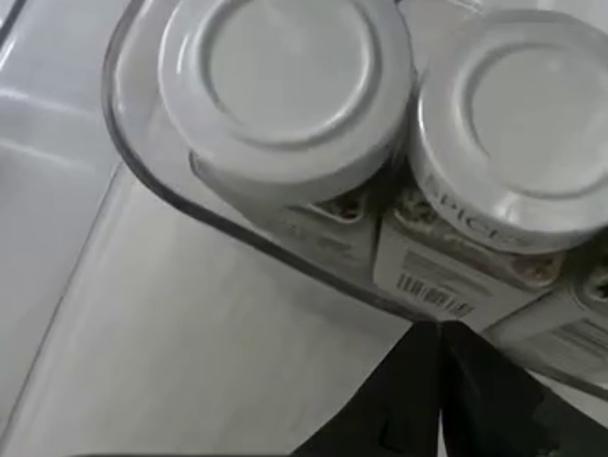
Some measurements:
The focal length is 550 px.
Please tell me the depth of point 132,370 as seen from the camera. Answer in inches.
7.8 in
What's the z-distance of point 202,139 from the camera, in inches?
3.8 in
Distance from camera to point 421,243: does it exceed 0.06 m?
yes
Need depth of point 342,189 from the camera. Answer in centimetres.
10.1 cm
